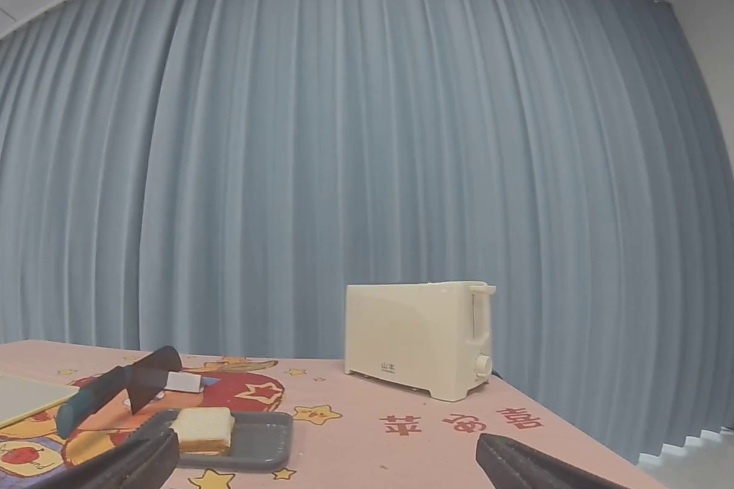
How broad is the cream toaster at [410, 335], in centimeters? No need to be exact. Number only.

14

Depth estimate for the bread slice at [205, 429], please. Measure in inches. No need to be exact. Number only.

10

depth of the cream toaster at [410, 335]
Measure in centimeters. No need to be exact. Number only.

44

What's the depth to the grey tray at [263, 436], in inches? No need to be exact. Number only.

12

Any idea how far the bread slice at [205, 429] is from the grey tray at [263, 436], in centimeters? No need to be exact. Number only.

6

